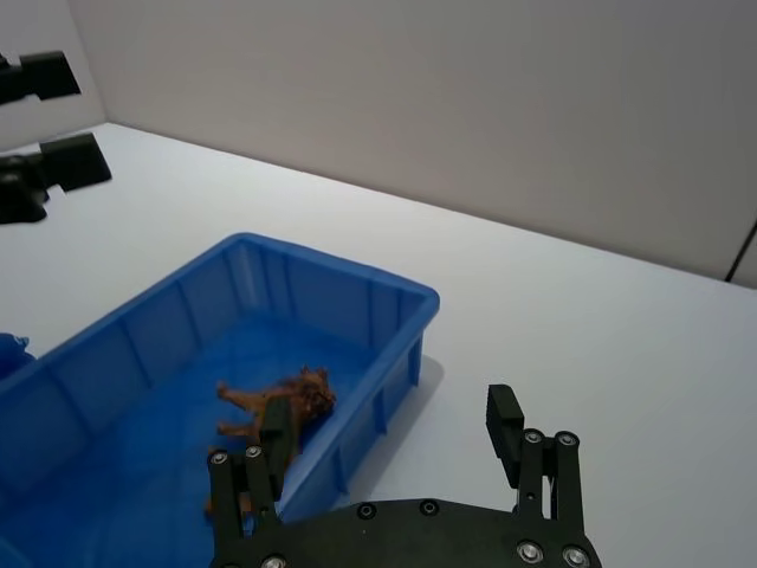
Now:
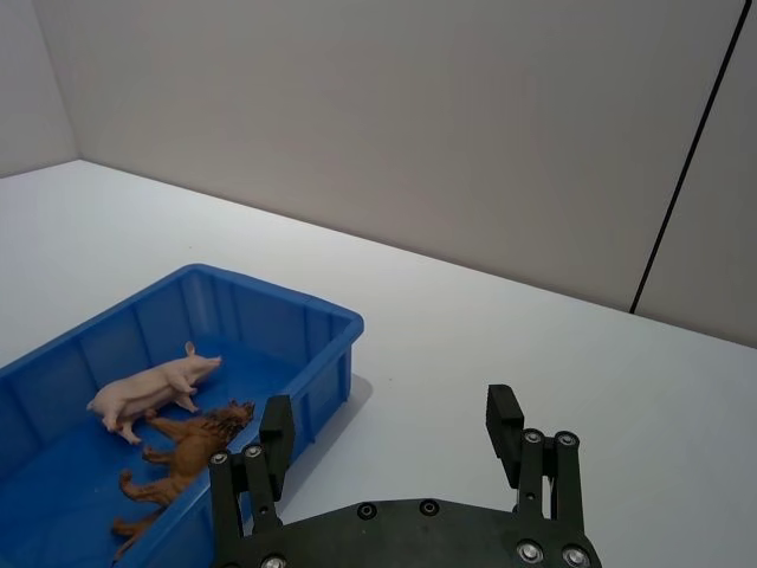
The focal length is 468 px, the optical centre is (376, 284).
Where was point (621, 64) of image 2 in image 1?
out of view
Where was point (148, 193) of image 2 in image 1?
[181, 156]
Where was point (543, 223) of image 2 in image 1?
[628, 180]
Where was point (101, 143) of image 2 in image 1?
[130, 104]
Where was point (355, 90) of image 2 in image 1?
[410, 32]
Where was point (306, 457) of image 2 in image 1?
[378, 450]
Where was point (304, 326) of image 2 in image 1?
[368, 301]
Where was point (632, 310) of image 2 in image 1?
[728, 278]
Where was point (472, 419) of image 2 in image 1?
[561, 406]
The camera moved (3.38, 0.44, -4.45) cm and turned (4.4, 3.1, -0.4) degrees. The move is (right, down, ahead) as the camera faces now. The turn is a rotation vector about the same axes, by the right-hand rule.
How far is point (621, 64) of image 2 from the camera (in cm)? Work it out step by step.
Same point in image 1: out of view, so can't triangulate
Depth ≈ 39.7 cm
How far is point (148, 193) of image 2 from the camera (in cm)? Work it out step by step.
Same point in image 1: (181, 156)
Lens distortion: small
Without the rotation = (181, 156) rotated by (-4.4, -3.1, 0.4) degrees = (155, 190)
Parallax in x = 155 − 148 = 7 px, too small to triangulate
Depth ≈ 72.4 cm
